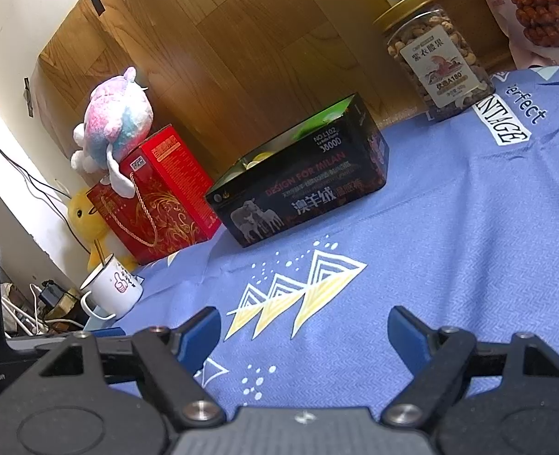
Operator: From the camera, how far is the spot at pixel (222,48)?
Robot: Around 49.2 cm.
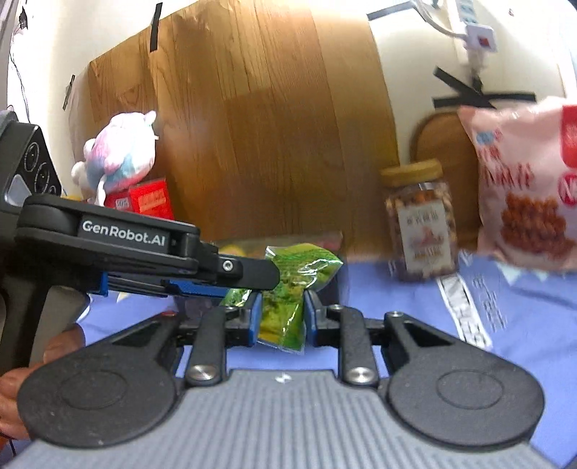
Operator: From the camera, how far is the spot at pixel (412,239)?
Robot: Around 31.8 cm.
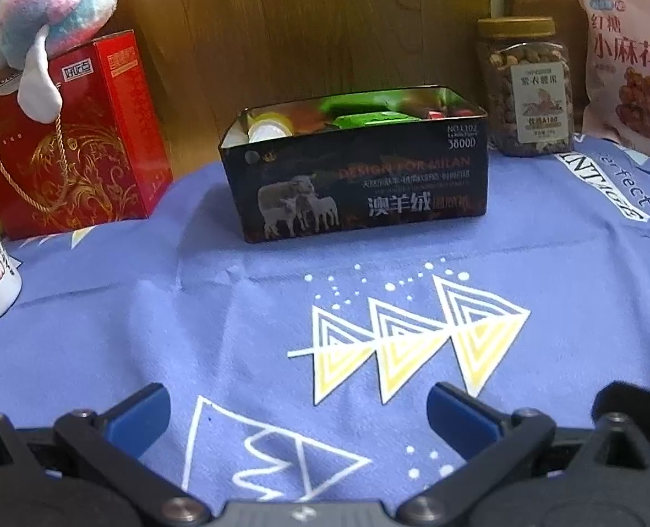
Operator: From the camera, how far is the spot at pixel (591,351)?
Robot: Around 19.9 cm.
